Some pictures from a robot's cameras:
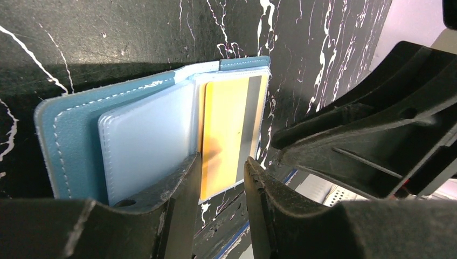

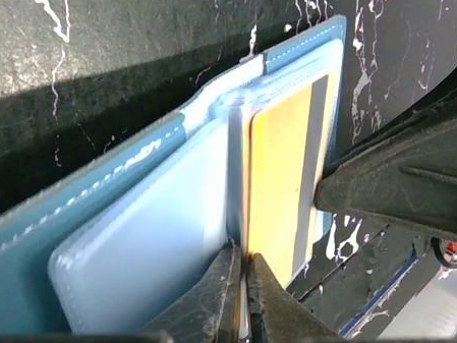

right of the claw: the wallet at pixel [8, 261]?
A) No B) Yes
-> A
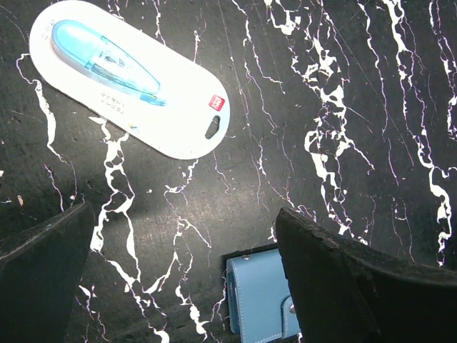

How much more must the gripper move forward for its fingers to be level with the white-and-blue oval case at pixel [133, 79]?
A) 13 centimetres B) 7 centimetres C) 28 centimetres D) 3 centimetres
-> A
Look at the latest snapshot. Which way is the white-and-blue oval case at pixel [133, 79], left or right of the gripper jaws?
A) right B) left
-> B
